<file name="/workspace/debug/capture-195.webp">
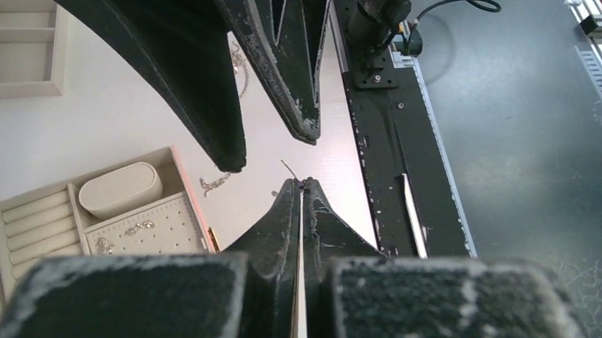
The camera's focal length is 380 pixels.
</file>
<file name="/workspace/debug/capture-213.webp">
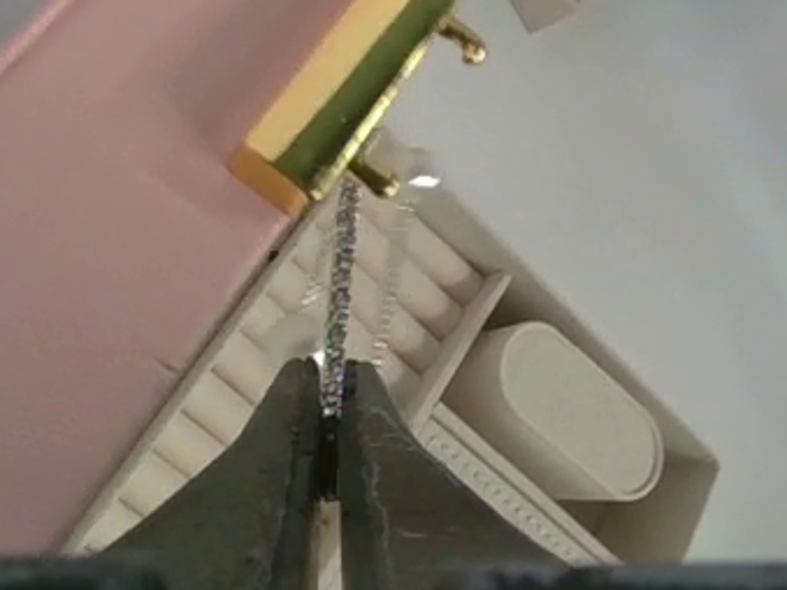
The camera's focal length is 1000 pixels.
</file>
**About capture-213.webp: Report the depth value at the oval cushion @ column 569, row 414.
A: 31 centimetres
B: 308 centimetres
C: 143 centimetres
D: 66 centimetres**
A

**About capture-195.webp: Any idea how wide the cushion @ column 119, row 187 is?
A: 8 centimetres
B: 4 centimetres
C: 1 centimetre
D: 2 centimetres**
B

